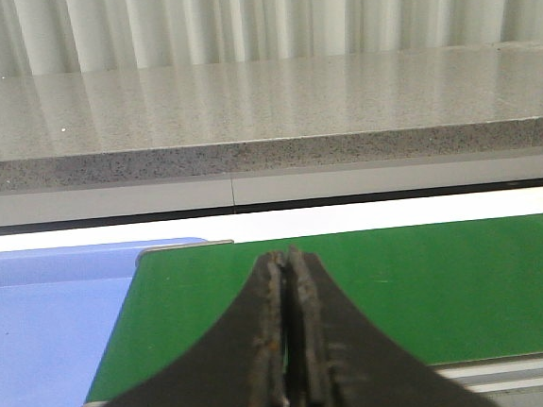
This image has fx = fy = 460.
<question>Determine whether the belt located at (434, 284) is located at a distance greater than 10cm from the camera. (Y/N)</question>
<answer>Y</answer>
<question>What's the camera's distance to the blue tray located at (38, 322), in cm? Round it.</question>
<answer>40cm</answer>
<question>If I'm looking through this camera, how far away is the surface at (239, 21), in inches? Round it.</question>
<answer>37in</answer>
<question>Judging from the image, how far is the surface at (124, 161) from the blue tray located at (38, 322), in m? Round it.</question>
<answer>0.19m</answer>
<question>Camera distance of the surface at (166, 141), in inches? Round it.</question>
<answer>21in</answer>
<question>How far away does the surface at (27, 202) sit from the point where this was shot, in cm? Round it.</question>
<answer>54cm</answer>
